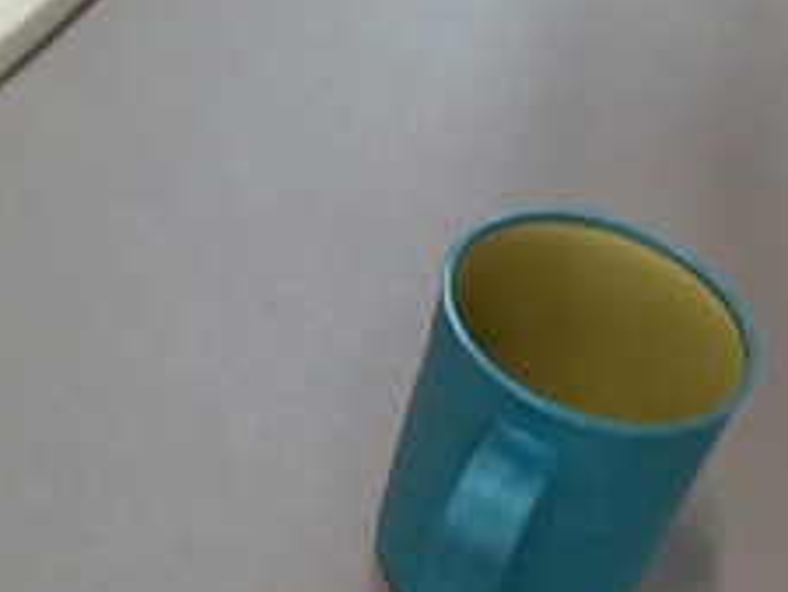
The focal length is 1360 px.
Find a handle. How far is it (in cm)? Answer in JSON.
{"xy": [502, 481], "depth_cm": 30.3}
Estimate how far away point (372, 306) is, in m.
0.458
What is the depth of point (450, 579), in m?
0.311
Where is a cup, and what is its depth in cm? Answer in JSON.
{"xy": [590, 366], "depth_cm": 38.3}
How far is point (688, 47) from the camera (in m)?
0.673
